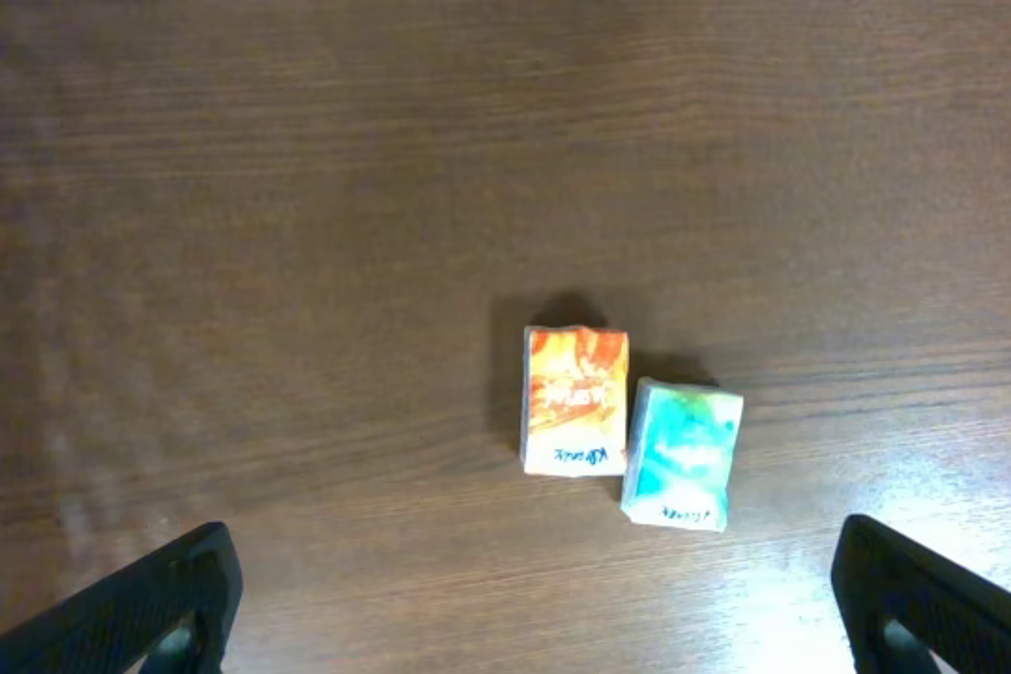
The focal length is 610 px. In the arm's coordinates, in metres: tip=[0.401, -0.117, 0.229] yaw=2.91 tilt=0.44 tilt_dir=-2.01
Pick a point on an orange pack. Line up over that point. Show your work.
Orange pack: at (573, 380)
Spot straight below the gripper: (496, 389)
Offset right in the image ≈ 0.038 m
Offset up in the image ≈ 0.007 m
Image right, in the arm's axes = (cos(yaw), sin(yaw)) = (cos(2.91), sin(2.91)) = (-0.973, 0.230)
Image up, in the arm's axes = (-sin(yaw), cos(yaw)) = (-0.230, -0.973)
Move = offset right × image right + offset up × image up = 0.038 × (-0.973, 0.230) + 0.007 × (-0.230, -0.973) = (-0.039, 0.002) m
Target = tip + move = (0.401, -0.117) + (-0.039, 0.002) = (0.362, -0.115) m
Length of the move = √((-0.039)² + 0.002²) = 0.039 m
Already lined up (within 0.02 m)? 0.039 ≥ 0.02, so no
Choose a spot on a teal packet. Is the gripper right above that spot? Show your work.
Teal packet: at (686, 414)
Spot straight below the gripper: (496, 389)
Offset right in the image ≈ 0.097 m
Offset up in the image ≈ -0.010 m
Image right, in the arm's axes = (cos(yaw), sin(yaw)) = (cos(2.91), sin(2.91)) = (-0.973, 0.230)
Image up, in the arm's axes = (-sin(yaw), cos(yaw)) = (-0.230, -0.973)
Move = offset right × image right + offset up × image up = 0.097 × (-0.973, 0.230) + (-0.010) × (-0.230, -0.973) = (-0.092, 0.032) m
Target = tip + move = (0.401, -0.117) + (-0.092, 0.032) = (0.309, -0.085) m
Length of the move = √((-0.092)² + 0.032²) = 0.097 m
Lined up (within 0.02 m)? 0.097 ≥ 0.02, so no
